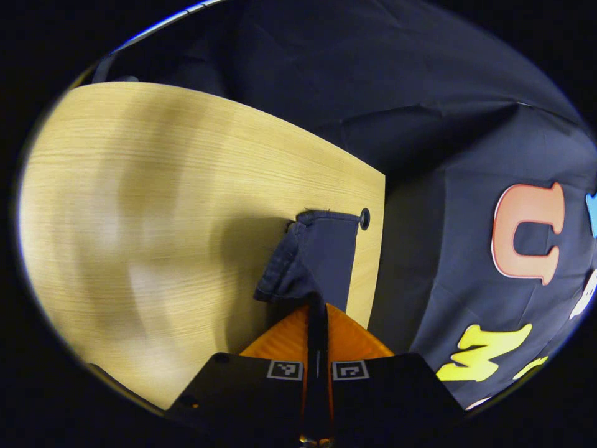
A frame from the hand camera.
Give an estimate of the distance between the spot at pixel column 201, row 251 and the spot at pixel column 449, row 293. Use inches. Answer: roughly 19.8 inches
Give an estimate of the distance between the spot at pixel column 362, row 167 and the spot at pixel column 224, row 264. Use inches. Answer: roughly 14.3 inches
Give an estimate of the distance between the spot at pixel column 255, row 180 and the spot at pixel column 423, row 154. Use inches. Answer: roughly 15.7 inches
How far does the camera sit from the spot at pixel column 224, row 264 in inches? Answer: roughly 8.0 inches
